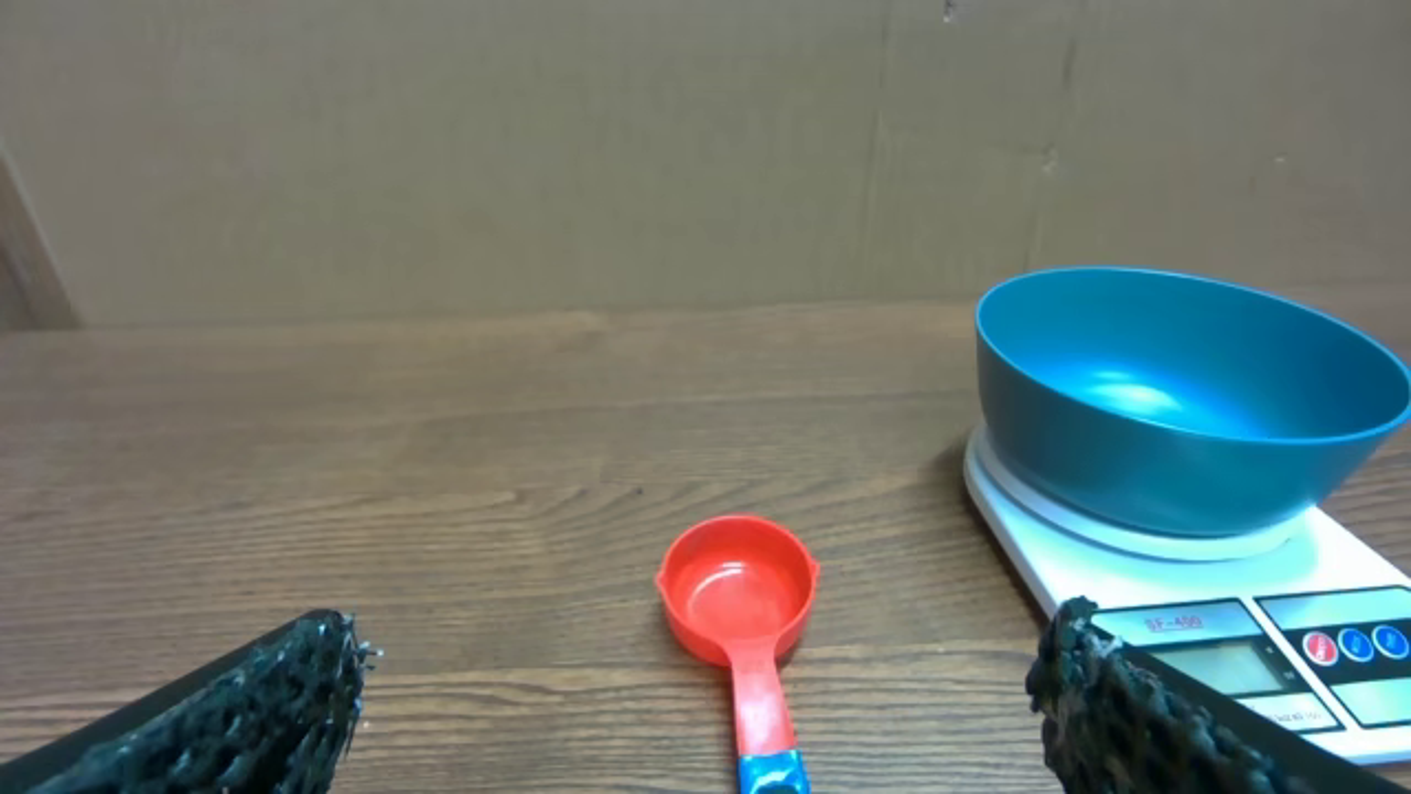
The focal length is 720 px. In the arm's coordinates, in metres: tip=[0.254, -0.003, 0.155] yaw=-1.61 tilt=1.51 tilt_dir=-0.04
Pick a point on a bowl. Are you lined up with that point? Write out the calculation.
Bowl: at (1193, 409)
Where the gripper would land if it went straight down: below the image
Gap right in the image ~ 0.257 m
Gap up in the image ~ 0.257 m
Image right, in the arm's axes = (cos(yaw), sin(yaw)) = (cos(-1.61), sin(-1.61)) = (-0.039, -0.999)
Image up, in the arm's axes = (-sin(yaw), cos(yaw)) = (0.999, -0.039)
Move = gap right * image right + gap up * image up = 0.257 * (-0.039, -0.999) + 0.257 * (0.999, -0.039) = (0.247, -0.267) m
New position = tip + move = (0.254, -0.003) + (0.247, -0.267) = (0.501, -0.270) m
Distance to move = sqrt(0.247**2 + (-0.267)**2) = 0.364 m
Lined up (within 0.02 m)? 0.364 >= 0.02, so no
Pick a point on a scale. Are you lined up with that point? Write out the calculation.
Scale: at (1235, 629)
Where the gripper would land if it went straight down: below the image
Gap right in the image ~ 0.208 m
Gap up in the image ~ 0.131 m
Image right, in the arm's axes = (cos(yaw), sin(yaw)) = (cos(-1.61), sin(-1.61)) = (-0.039, -0.999)
Image up, in the arm's axes = (-sin(yaw), cos(yaw)) = (0.999, -0.039)
Move = gap right * image right + gap up * image up = 0.208 * (-0.039, -0.999) + 0.131 * (0.999, -0.039) = (0.123, -0.213) m
New position = tip + move = (0.254, -0.003) + (0.123, -0.213) = (0.377, -0.216) m
Distance to move = sqrt(0.123**2 + (-0.213)**2) = 0.246 m
Lined up (within 0.02 m)? 0.246 >= 0.02, so no
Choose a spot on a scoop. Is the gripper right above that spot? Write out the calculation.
Scoop: at (739, 594)
Where the gripper would land if it went straight down: below the image
Gap right in the image ~ 0.015 m
Gap up in the image ~ 0.166 m
Image right, in the arm's axes = (cos(yaw), sin(yaw)) = (cos(-1.61), sin(-1.61)) = (-0.039, -0.999)
Image up, in the arm's axes = (-sin(yaw), cos(yaw)) = (0.999, -0.039)
Move = gap right * image right + gap up * image up = 0.015 * (-0.039, -0.999) + 0.166 * (0.999, -0.039) = (0.165, -0.021) m
New position = tip + move = (0.254, -0.003) + (0.165, -0.021) = (0.419, -0.024) m
Distance to move = sqrt(0.165**2 + (-0.021)**2) = 0.166 m
Lined up (within 0.02 m)? 0.166 >= 0.02, so no
